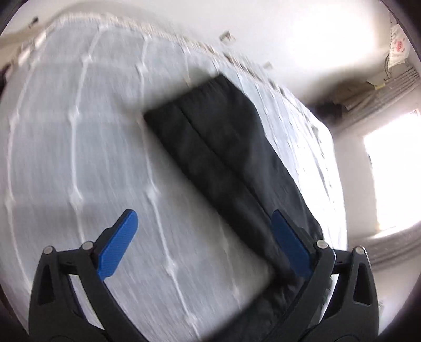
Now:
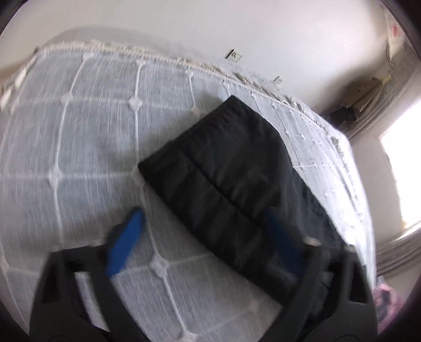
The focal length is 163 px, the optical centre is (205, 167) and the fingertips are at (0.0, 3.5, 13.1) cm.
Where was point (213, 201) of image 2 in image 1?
[197, 146]
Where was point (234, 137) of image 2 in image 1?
[217, 103]
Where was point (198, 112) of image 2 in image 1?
[191, 83]
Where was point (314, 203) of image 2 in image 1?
[283, 170]
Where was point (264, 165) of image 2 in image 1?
[239, 128]
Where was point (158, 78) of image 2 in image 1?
[160, 51]
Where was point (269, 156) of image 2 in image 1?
[244, 122]
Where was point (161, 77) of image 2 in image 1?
[163, 51]
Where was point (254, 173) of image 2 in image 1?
[230, 132]
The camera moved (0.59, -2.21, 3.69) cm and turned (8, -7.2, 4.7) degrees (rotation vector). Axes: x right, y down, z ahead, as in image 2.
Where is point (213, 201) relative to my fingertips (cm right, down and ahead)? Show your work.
Match in image 1: (197, 146)
Lens distortion: small
Without the rotation = (197, 146) rotated by (-8, 7.2, -4.7) degrees = (217, 169)
Disparity in y = 169 - 201 = -32 px
Pixels from centre = 169 - 167 = 2 px
Depth = (focal length × move down - pixels from centre × move ahead) / disparity = (163 × (-2.21) - 2 × 3.69) / (-32) = (-360.23 - 7.38) / (-32) = -367.61 / (-32) = 11.5 cm
Right of the camera = (x - centre x) × depth / focal length = (213 - 205) × 11.5 / 163 = 0.6 cm
Down from the camera = (y - centre y) × depth / focal length = (201 - 167) × 11.5 / 163 = 2.4 cm
Offset = (right, down, depth) - fingertips = (0.6, 2.4, 11.5) - (0.0, 3.5, 13.1) = (0.6, -1.1, -1.6) cm
Between the fingers? maybe
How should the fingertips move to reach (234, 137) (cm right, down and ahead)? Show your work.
Match in image 1: (217, 103)
Lens distortion: too large to triangulate
Depth ≈ 16.5 cm
Right of the camera ≈ 3.1 cm
Down from the camera ≈ -3.1 cm
Offset = (right, down, depth) - fingertips = (3.1, -3.1, 16.5) - (0.0, 3.5, 13.1) = (3.1, -6.6, 3.4) cm
Between the fingers? no
